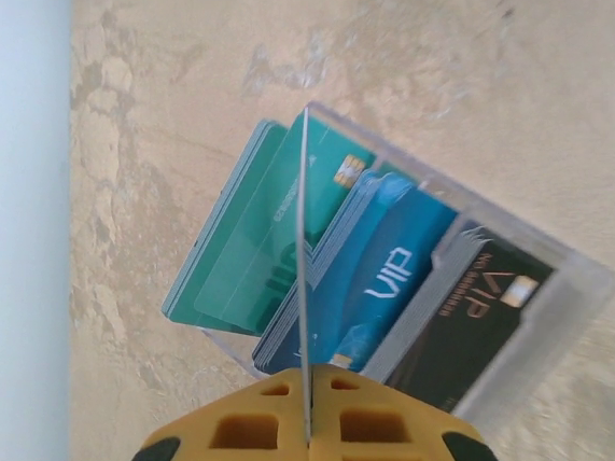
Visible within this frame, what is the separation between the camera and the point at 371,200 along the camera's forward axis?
0.468 feet

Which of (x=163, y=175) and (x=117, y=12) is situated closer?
(x=163, y=175)

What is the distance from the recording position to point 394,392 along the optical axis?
76 millimetres

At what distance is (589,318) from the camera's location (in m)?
0.159

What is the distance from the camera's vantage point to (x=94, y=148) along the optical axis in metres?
0.327

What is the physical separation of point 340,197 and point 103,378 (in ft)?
0.817

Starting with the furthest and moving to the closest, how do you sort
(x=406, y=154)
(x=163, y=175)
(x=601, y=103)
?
1. (x=163, y=175)
2. (x=406, y=154)
3. (x=601, y=103)

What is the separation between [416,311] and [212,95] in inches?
7.63

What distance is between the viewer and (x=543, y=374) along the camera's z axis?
165 mm

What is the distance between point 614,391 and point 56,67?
487 millimetres

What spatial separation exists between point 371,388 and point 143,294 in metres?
0.244

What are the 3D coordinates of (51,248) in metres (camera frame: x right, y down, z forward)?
(-0.239, 0.017, 0.387)

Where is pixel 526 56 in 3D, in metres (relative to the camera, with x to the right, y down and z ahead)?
(0.092, -0.073, 0.176)

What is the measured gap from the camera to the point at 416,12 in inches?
7.94

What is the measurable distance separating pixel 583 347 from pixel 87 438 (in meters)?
0.327

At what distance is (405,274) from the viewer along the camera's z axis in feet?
0.502

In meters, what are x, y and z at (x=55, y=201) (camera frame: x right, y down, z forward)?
(-0.239, -0.027, 0.392)

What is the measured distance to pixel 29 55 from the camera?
38.3 centimetres

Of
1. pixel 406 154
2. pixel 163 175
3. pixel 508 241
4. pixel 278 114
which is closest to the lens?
pixel 508 241

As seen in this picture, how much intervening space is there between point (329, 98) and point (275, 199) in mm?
95

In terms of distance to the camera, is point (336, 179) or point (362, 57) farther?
point (362, 57)

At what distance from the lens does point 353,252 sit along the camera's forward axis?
14.7 centimetres

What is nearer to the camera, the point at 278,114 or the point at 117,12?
the point at 278,114
